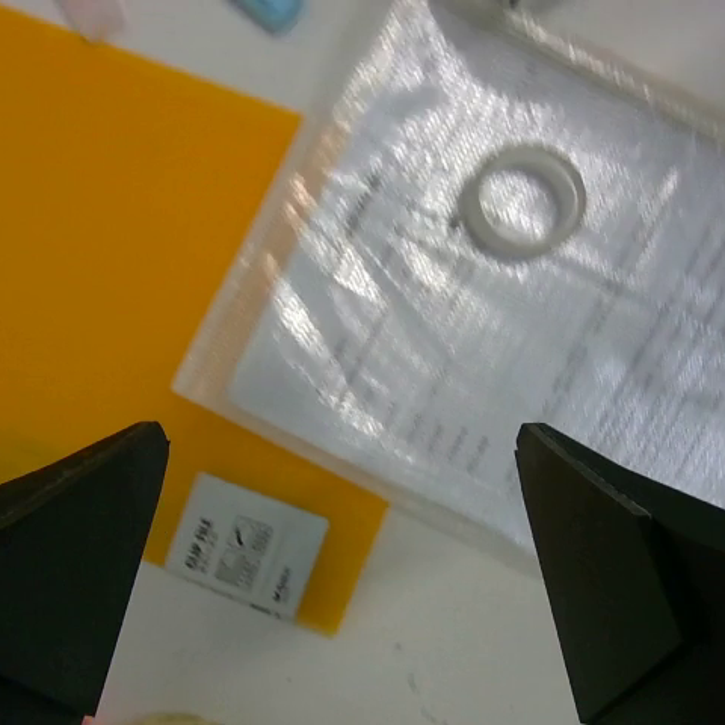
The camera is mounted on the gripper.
how far do the fingers have to go forward to get to the orange folder
Answer in a sentence.
Answer: Along the tool axis, the orange folder sits beyond the tool tip by 172 millimeters.
teleop check: sideways distance from claw to the orange folder? Answer in a sentence.
Answer: The left-right offset of the orange folder with respect to the end effector is 138 millimeters left.
